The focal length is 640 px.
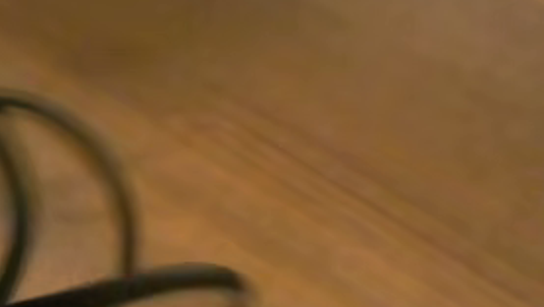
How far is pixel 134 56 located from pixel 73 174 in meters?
0.118

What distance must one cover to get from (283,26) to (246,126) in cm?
10.6

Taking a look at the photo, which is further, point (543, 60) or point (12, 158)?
point (543, 60)

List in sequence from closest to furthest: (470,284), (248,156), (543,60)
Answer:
1. (470,284)
2. (248,156)
3. (543,60)

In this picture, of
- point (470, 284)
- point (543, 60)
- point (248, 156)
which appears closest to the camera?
point (470, 284)

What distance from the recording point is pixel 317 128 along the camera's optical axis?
0.525m

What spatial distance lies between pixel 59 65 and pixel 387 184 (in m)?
0.297

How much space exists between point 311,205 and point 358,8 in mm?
195

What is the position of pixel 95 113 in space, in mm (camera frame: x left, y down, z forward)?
(147, -34, 532)

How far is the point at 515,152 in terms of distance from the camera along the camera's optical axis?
0.516 metres

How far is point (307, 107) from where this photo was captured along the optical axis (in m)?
0.533

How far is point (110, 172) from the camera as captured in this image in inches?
20.06

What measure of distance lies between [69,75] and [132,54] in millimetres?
57

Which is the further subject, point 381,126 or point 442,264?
point 381,126

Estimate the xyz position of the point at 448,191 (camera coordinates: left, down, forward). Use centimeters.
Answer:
(-13.8, 3.0, 50.1)

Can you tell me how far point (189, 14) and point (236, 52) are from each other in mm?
60

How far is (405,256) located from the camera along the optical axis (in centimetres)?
48.0

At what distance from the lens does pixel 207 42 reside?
56.1 cm

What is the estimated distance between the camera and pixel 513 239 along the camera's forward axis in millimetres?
486

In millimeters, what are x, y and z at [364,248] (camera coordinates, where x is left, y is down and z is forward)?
(-69, 71, 483)

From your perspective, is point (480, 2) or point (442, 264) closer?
point (442, 264)

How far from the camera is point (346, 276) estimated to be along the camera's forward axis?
18.67 inches

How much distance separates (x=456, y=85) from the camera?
54.2cm
